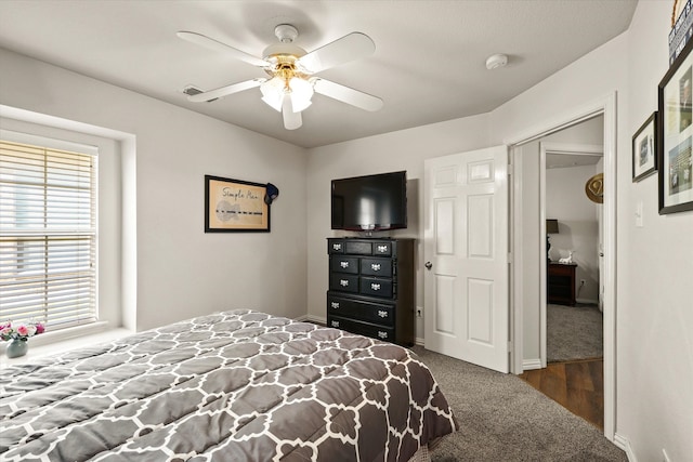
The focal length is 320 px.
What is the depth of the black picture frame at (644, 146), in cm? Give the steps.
Endpoints: (656, 111), (633, 182)
Physical size ≈ 35.1 cm
Size in pixels = √((656 - 633)² + (182 - 111)²) = 75 px
Distance = focal length × physical size / size in pixels = 320 × 35.1 / 75 = 149.8 cm
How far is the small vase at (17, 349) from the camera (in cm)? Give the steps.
Endpoints: (6, 348), (27, 348)
Physical size ≈ 14.8 cm
Size in pixels = 27 - 6 = 21 px
Distance = focal length × physical size / size in pixels = 320 × 14.8 / 21 = 225.5 cm
